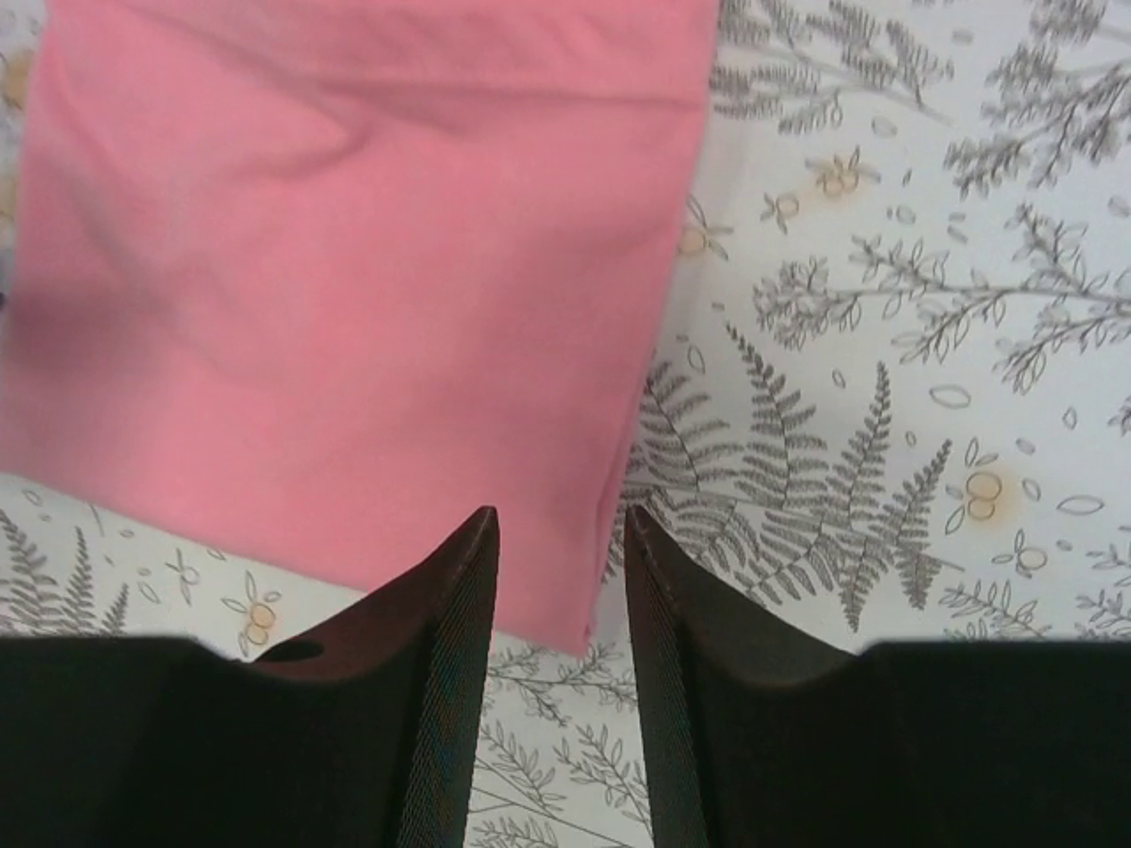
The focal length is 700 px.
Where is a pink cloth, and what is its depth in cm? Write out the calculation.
Position in the image: (347, 246)
Edge pixels: (21, 188), (656, 329)
Apparent size = sqrt((656 - 21)**2 + (329 - 188)**2) = 650 px
True size ~ 21.0 cm
Distance = focal length * true size / apparent size = 700 * 21.0 / 650 = 22.6 cm
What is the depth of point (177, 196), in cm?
21.5
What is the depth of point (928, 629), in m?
0.20
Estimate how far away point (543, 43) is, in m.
0.19
